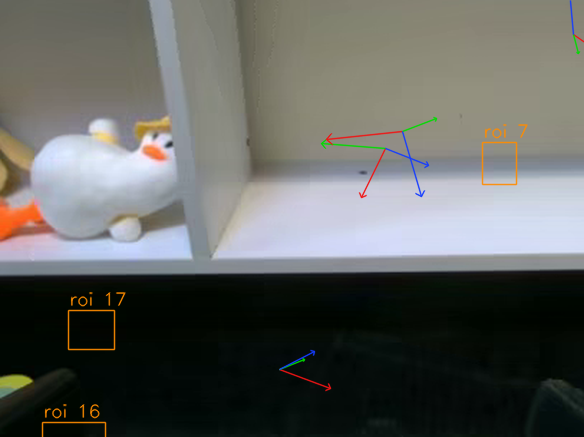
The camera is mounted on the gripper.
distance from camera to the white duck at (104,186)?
0.326 m
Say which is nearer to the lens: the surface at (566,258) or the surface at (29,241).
the surface at (566,258)
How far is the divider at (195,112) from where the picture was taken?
0.297 m
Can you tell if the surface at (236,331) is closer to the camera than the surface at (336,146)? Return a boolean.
true
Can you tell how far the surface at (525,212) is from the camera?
0.355 m
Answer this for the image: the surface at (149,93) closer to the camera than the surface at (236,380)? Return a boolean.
false
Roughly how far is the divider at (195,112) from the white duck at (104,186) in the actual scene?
0.087 m
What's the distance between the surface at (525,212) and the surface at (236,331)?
0.245 m
